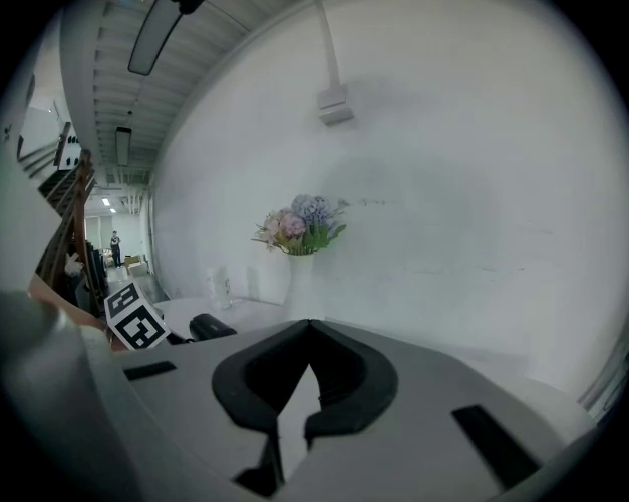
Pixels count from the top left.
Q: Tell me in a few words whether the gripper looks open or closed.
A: Closed, with its fingertips meeting
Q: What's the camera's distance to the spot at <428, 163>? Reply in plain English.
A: The spot at <428, 163> sits about 249 mm away.
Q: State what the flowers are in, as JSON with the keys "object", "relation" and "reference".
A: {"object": "flowers", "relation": "in", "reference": "white vase"}
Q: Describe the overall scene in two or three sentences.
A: A fisheye view from a gripper shows a white table against a plain white wall, with a white vase of pink and blue-purple flowers, a cube with black-and-white markers and a dark object on it. To the left, a long room with ceiling lights, a staircase and a person standing in the distance can be seen. The gripper's grey body and black fingers fill the bottom of the view.
